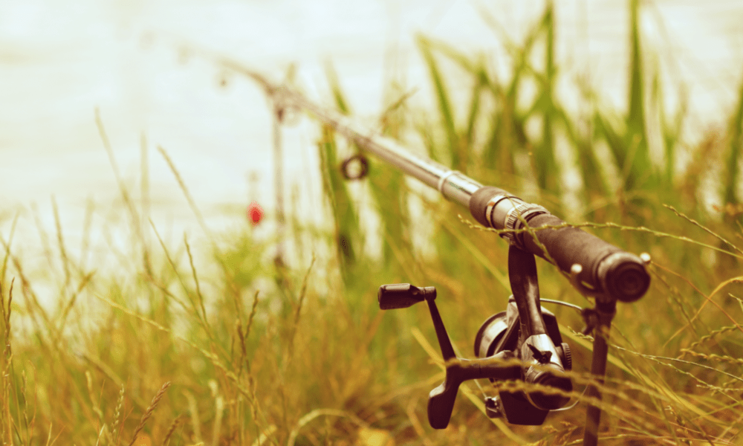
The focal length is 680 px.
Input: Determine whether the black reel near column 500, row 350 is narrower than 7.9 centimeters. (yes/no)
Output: no
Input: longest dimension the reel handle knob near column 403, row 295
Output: The longest measurement of the reel handle knob near column 403, row 295 is around 3 centimeters.
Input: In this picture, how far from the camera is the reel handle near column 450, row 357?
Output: The camera sees the reel handle near column 450, row 357 at a depth of 39 centimeters.
